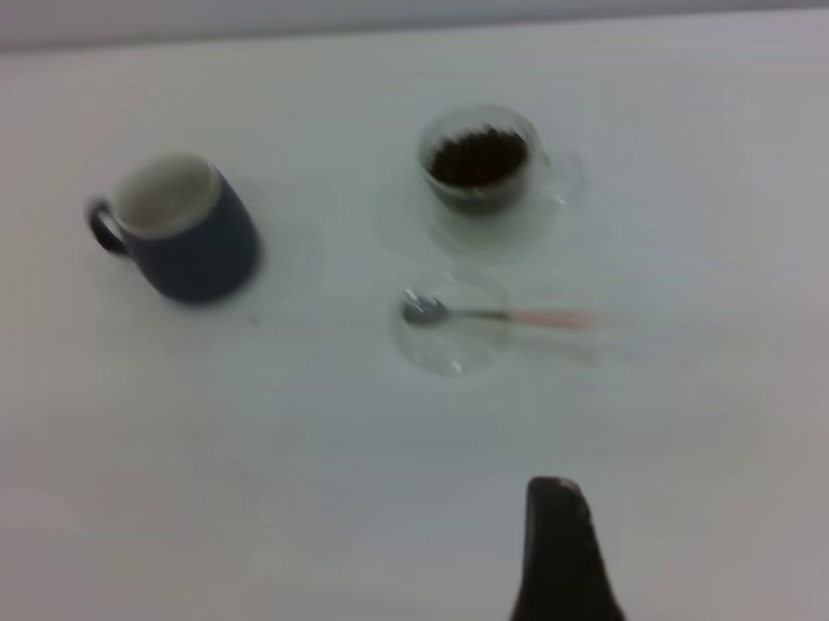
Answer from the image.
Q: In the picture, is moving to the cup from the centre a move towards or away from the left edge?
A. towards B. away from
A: A. towards
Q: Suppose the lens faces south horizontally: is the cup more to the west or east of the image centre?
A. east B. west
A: A. east
